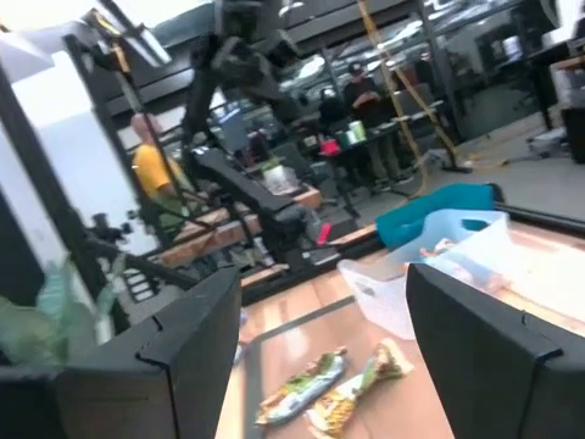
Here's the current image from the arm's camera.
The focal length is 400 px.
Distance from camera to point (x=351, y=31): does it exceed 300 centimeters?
yes
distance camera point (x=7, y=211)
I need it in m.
approximately 2.737 meters
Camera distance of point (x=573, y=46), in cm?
approximately 323.4 centimeters
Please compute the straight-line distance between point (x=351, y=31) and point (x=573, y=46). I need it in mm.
approximately 2124 millimeters
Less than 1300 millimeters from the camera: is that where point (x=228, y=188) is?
yes
